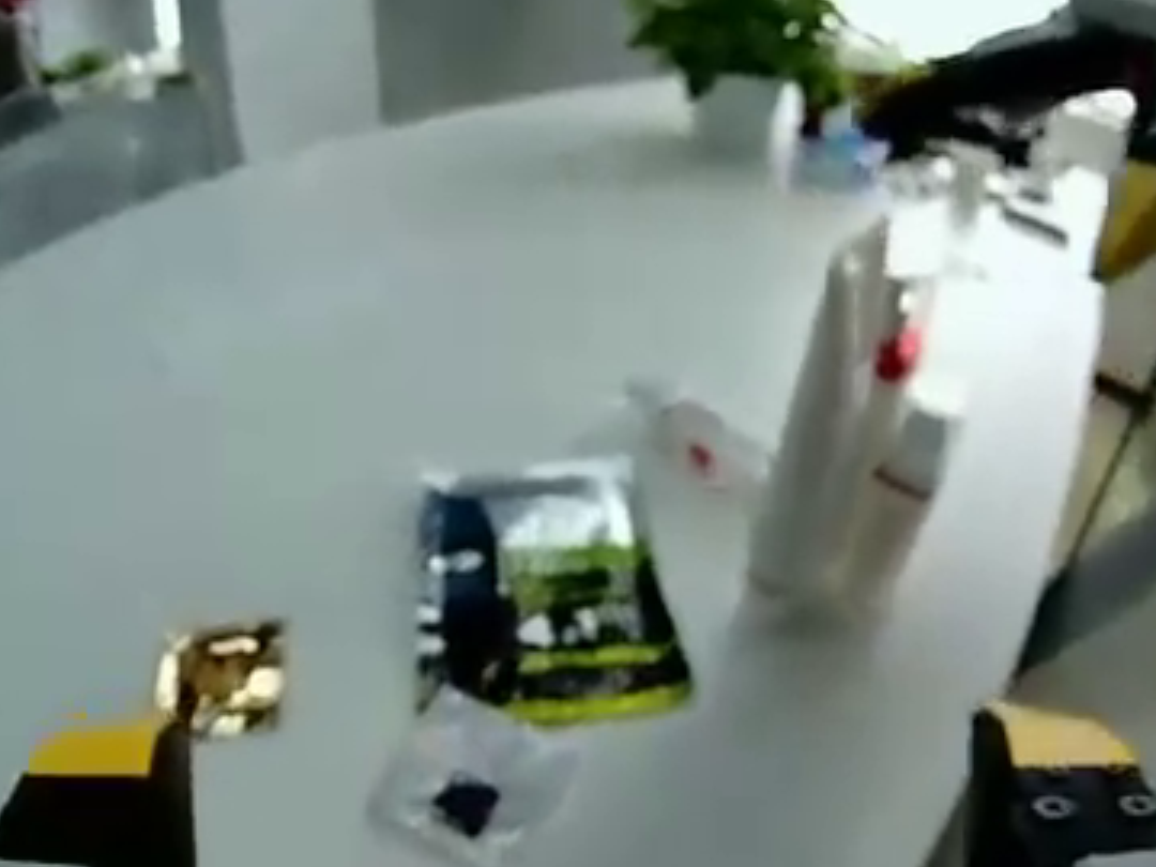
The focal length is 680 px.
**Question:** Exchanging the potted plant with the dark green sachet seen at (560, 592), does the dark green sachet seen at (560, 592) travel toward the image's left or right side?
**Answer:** right

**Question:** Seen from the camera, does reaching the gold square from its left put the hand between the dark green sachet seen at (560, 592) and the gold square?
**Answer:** no

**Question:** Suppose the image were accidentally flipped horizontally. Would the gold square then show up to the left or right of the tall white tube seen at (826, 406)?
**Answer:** right

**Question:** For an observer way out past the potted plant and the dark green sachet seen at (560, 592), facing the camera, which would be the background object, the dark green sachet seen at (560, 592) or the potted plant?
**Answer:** the dark green sachet

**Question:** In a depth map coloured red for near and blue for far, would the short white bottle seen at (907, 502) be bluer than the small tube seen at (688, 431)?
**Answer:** no

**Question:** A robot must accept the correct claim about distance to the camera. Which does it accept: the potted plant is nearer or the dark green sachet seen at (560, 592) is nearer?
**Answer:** the dark green sachet is nearer

